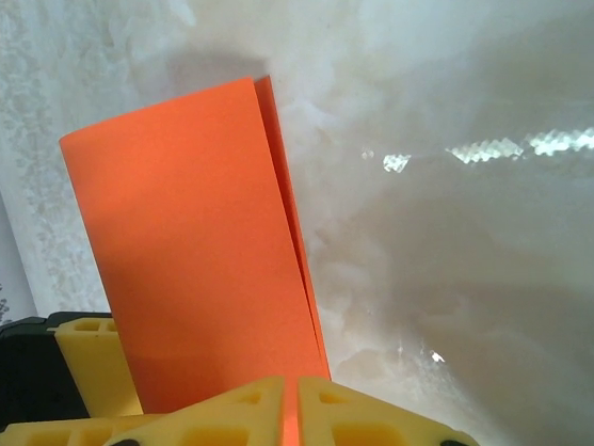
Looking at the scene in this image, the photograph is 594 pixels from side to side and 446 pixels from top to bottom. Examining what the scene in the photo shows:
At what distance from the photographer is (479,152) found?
0.247 feet

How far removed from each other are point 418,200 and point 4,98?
1.489 feet

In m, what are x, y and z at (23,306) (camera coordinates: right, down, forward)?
(-0.415, 0.127, 0.621)

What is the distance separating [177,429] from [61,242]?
0.35 m

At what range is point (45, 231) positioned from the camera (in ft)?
1.33

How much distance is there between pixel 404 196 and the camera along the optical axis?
0.292ft

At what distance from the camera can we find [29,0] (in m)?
0.26

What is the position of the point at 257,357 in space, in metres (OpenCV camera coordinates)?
(-0.011, 0.039, 0.120)

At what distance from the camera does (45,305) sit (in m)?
0.54

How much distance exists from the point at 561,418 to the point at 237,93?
0.10 metres

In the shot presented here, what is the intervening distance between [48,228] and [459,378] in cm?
40.9

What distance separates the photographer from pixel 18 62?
318mm

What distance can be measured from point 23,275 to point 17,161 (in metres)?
0.27

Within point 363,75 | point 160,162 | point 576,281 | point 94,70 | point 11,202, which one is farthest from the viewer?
point 11,202

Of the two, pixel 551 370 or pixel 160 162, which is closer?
pixel 551 370

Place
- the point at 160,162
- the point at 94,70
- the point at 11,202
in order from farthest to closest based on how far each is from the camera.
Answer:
the point at 11,202 > the point at 94,70 > the point at 160,162

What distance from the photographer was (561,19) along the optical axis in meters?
0.06

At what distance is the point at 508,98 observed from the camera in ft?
0.23

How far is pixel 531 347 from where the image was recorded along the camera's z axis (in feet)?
0.25

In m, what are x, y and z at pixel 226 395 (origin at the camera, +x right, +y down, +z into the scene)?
(-0.013, 0.033, 0.078)

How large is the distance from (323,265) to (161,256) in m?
0.05

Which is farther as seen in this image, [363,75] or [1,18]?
[1,18]
